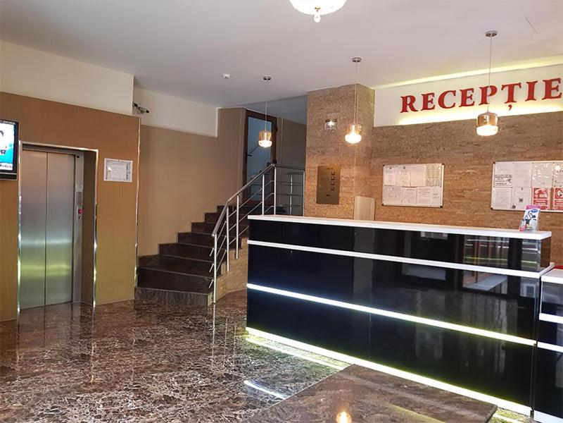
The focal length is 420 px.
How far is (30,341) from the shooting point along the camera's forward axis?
14.5 feet

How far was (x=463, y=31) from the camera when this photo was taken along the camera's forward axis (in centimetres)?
442

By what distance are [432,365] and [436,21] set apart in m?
3.24

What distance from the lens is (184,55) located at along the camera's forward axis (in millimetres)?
5371

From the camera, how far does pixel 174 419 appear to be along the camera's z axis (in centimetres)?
291

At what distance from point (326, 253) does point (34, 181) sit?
13.6ft

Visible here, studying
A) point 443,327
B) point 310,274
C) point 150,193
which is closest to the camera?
point 443,327

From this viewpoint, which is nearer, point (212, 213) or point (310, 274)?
point (310, 274)

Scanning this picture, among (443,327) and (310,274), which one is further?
(310,274)

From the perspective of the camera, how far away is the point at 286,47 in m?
4.98

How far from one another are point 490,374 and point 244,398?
1857 mm

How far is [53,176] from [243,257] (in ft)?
10.1

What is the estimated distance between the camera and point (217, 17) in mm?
4223

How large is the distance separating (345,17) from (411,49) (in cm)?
121

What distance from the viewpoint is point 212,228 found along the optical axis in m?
8.09

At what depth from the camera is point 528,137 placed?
17.7 feet

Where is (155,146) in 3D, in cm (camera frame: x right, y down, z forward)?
(-218, -112, 737)

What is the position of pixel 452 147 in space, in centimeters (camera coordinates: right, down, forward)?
(241, -90, 599)

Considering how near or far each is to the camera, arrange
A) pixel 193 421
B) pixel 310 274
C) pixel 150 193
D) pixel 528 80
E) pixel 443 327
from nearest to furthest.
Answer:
pixel 193 421 < pixel 443 327 < pixel 310 274 < pixel 528 80 < pixel 150 193

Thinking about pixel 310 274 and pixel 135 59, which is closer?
pixel 310 274

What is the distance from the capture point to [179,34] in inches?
184

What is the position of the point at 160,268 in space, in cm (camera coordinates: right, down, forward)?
(-195, 92, 681)

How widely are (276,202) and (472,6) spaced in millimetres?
6309
